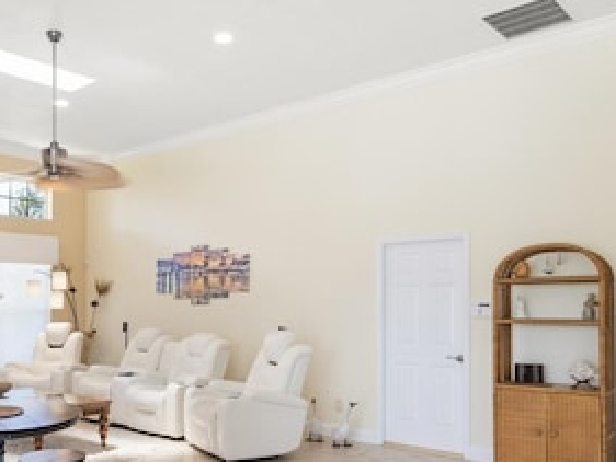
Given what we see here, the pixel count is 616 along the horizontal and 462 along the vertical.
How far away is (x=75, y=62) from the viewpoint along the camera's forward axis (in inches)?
219

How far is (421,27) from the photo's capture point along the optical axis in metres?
5.42

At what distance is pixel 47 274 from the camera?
335 inches

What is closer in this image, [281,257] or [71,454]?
[71,454]

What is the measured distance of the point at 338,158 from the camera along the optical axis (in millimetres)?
6828

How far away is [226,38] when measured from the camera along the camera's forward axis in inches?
210

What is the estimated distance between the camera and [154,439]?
20.2 ft

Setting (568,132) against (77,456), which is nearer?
(77,456)

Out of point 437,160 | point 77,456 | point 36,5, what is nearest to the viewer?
point 77,456

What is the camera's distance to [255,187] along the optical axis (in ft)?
24.3

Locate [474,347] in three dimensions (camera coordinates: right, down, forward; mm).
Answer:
(1361, 1011, 5860)

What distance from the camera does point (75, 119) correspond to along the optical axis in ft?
23.7

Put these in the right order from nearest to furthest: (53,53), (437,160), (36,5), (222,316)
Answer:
(36,5) → (53,53) → (437,160) → (222,316)

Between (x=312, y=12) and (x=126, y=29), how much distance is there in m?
1.41

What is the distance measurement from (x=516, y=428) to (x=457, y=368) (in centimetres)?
85

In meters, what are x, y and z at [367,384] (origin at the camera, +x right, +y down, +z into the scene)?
(0.53, 1.49, 6.38)

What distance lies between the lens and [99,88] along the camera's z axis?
6.26 meters

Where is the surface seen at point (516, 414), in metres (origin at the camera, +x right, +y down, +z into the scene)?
(1.52, 1.41, 5.22)

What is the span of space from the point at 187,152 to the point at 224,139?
65 cm

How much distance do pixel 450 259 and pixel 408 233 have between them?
1.46 feet

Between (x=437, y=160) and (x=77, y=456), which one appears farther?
(x=437, y=160)

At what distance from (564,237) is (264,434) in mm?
2848

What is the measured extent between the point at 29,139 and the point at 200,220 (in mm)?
2543
